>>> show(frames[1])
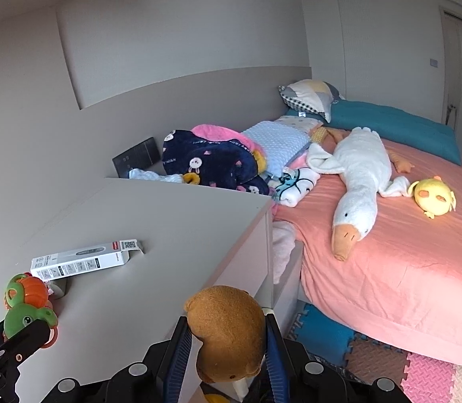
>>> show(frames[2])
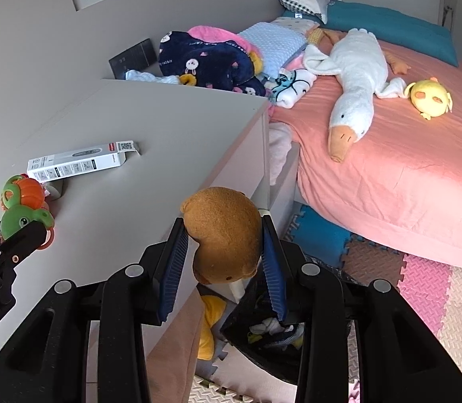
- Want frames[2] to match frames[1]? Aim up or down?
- up
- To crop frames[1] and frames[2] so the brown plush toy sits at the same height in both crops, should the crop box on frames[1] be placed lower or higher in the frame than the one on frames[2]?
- lower
